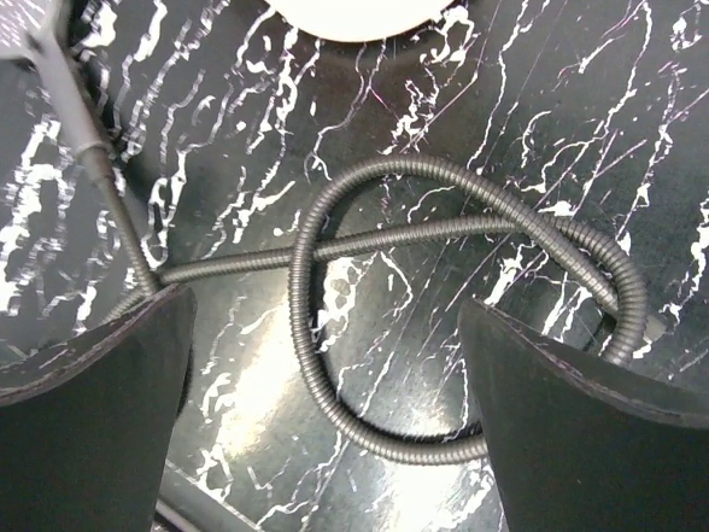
The side-to-side move that centers the gripper on the hose near (x=625, y=297) is 16.4 centimetres right.
The forward distance from the fingertips along the gripper's axis to the hose near (x=625, y=297) is 6.2 centimetres.
